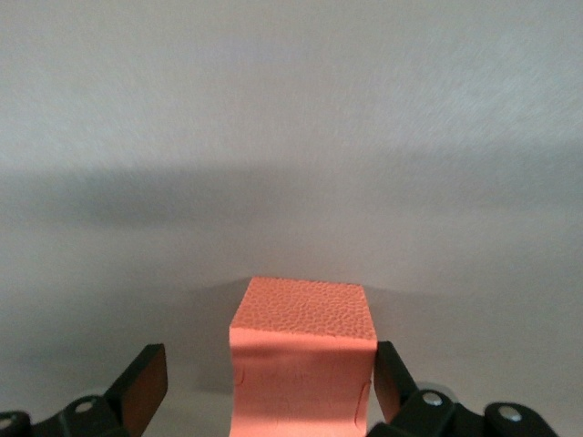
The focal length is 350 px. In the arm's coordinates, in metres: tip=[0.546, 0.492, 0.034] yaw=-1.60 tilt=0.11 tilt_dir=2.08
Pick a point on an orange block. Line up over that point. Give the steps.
Orange block: pixel (303, 364)
Spot straight below the gripper: (270, 348)
Gap right in the image ≈ 0.017 m
Gap up in the image ≈ 0.003 m
Image right, in the arm's axes = (cos(yaw), sin(yaw)) = (cos(-1.60), sin(-1.60)) = (-0.029, -1.000)
Image up, in the arm's axes = (-sin(yaw), cos(yaw)) = (1.000, -0.029)
Move = gap right * image right + gap up * image up = 0.017 * (-0.029, -1.000) + 0.003 * (1.000, -0.029) = (0.003, -0.017) m
New position = tip + move = (0.546, 0.492) + (0.003, -0.017) = (0.549, 0.475) m
Distance to move = sqrt(0.003^2 + (-0.017)^2) = 0.017 m
Lined up before moving (within 0.02 m)? 0.017 < 0.02, so yes
